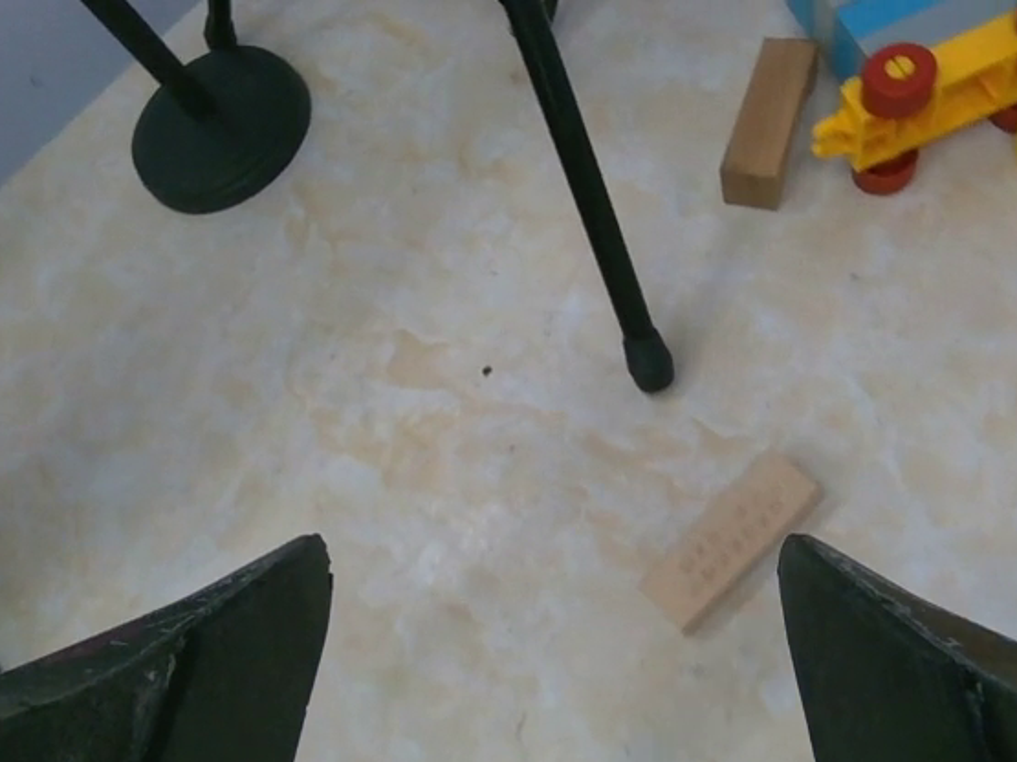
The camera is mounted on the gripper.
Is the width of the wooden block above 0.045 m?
No.

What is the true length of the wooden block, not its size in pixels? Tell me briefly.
Around 0.07 m, longest side.

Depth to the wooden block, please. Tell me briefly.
About 0.30 m from the camera.

